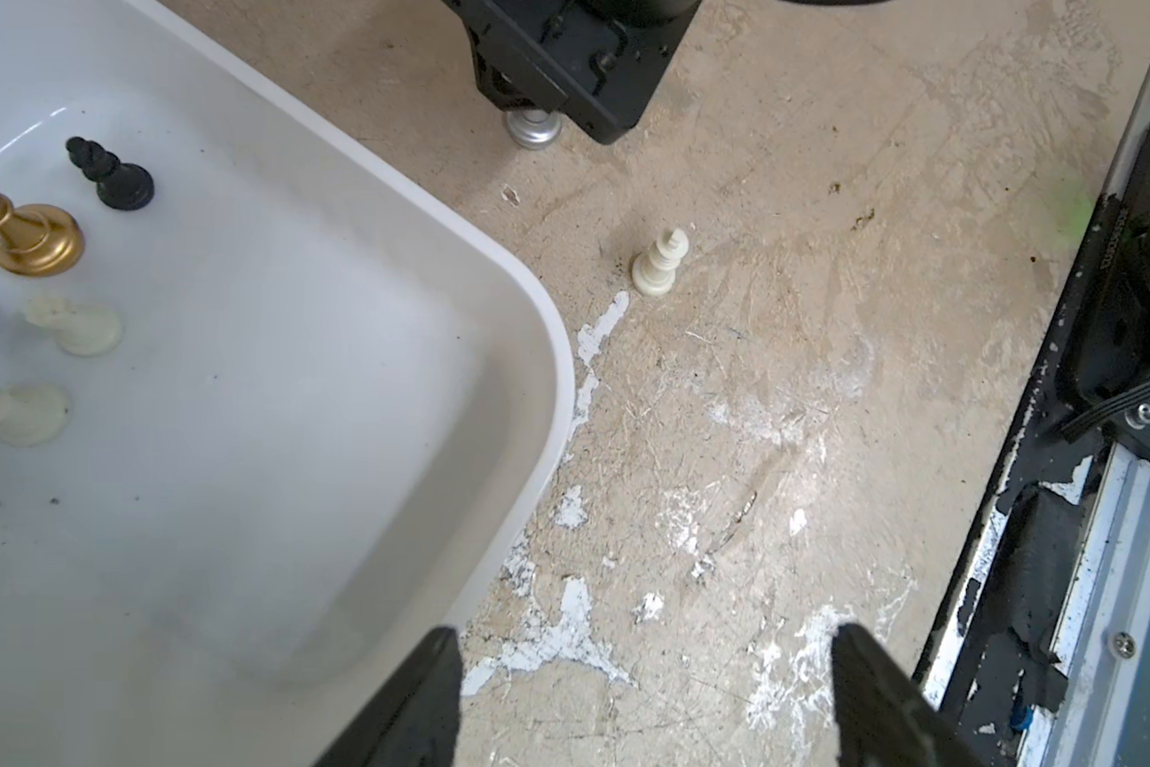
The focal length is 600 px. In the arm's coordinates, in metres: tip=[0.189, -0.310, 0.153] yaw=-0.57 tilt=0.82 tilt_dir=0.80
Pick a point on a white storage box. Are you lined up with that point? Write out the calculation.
White storage box: pixel (547, 353)
Going straight down, the gripper lands at: (575, 593)
Offset right in the image ≈ -0.017 m
Offset up in the image ≈ 0.071 m
Image right, in the arm's axes = (cos(yaw), sin(yaw)) = (cos(-0.57), sin(-0.57)) = (0.842, -0.540)
Image up, in the arm's axes = (-sin(yaw), cos(yaw)) = (0.540, 0.842)
Move = offset right × image right + offset up × image up = -0.017 × (0.842, -0.540) + 0.071 × (0.540, 0.842) = (0.024, 0.069) m
New position = tip + move = (0.189, -0.310) + (0.024, 0.069) = (0.213, -0.241) m
Distance to move = √(0.024² + 0.069²) = 0.073 m
Lined up (within 0.02 m)? 0.073 ≥ 0.02, so no
